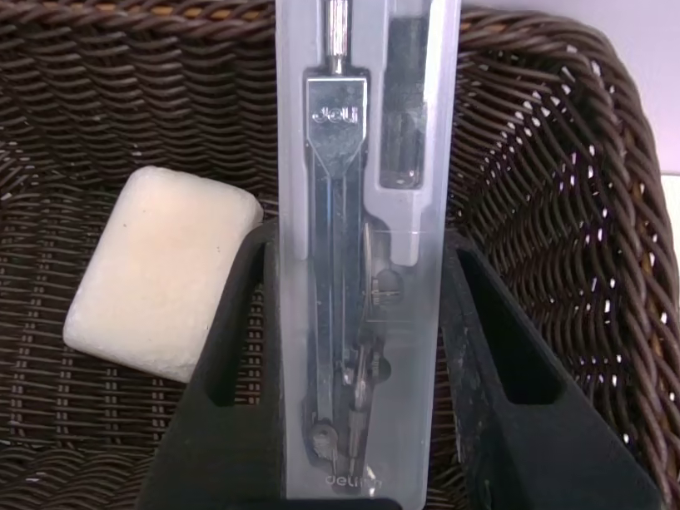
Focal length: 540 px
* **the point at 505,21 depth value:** 18.8 cm
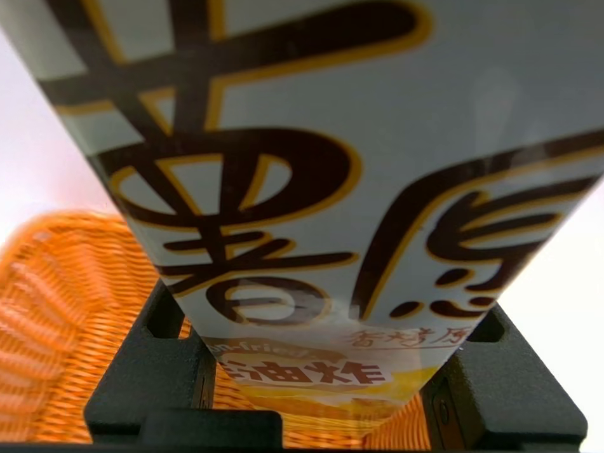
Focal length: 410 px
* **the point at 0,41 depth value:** 19.3 cm
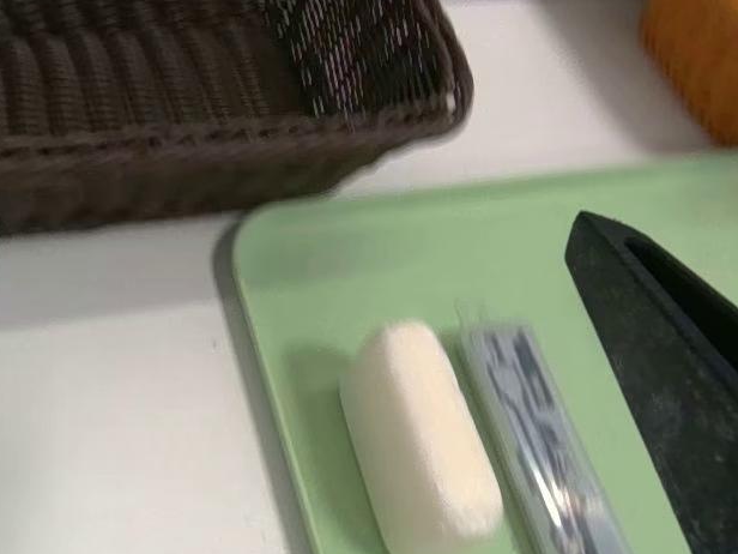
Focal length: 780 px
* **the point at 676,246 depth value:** 46.8 cm
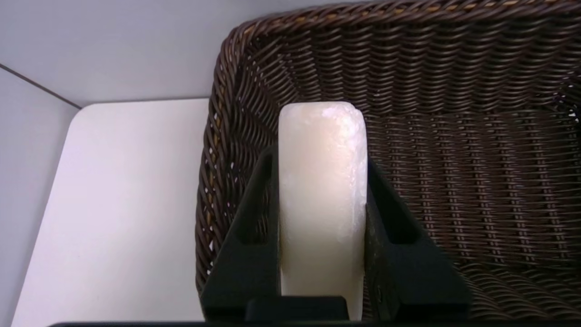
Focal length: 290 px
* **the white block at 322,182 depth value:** 9.2 cm
